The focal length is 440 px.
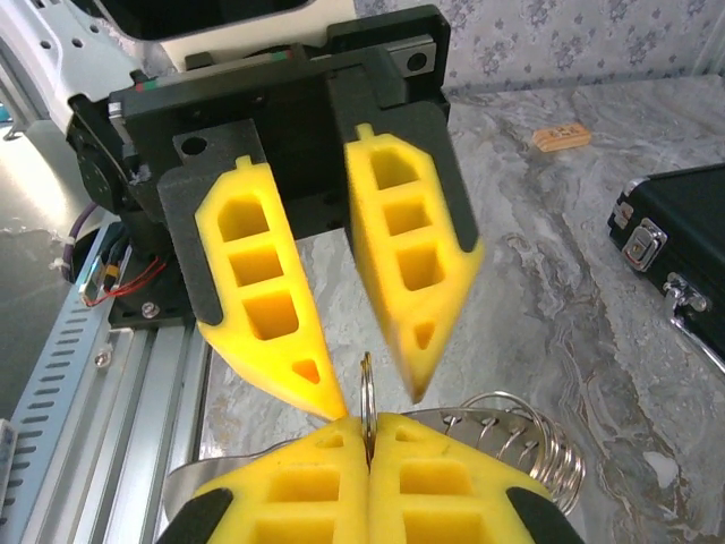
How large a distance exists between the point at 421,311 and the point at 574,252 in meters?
0.36

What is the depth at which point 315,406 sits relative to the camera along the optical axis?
9.6 centimetres

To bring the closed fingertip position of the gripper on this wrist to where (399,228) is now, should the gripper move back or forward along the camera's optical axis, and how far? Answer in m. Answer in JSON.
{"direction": "forward", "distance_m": 0.018}

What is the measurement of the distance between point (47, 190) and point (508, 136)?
54.7 centimetres

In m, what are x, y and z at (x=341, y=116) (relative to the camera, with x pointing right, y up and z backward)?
(-0.006, 0.039, -0.111)

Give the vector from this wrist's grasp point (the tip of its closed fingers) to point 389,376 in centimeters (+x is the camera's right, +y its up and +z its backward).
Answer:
(1.7, -4.1, -23.1)

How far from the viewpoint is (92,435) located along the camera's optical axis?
30.0 centimetres

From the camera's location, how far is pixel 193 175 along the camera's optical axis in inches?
4.18

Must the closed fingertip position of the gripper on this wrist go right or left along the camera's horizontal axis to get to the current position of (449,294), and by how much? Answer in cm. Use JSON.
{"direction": "right", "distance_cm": 1.9}

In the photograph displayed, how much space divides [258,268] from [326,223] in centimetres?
6.0

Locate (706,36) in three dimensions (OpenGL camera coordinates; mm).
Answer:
(518, 357, -665)

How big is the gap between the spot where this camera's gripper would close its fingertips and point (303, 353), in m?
0.02

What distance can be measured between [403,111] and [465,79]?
2.056 feet

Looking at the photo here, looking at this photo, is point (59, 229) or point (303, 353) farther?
point (59, 229)

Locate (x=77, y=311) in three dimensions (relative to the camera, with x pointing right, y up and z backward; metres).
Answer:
(-0.246, -0.033, -0.376)

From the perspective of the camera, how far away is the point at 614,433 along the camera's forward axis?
0.950 ft

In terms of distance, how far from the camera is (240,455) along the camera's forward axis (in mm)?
288

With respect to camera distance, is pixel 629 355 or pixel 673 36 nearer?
pixel 629 355

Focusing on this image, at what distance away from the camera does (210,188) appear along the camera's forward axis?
0.10 meters

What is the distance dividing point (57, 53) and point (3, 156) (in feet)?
1.18

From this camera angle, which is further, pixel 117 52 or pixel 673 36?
pixel 673 36

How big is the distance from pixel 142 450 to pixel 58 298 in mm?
181

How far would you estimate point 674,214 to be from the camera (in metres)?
0.34

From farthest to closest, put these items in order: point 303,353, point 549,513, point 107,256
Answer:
point 107,256, point 303,353, point 549,513

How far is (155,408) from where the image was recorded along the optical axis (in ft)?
1.03

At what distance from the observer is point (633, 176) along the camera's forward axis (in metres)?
0.49

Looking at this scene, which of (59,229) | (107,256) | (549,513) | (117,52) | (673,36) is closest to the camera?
(549,513)
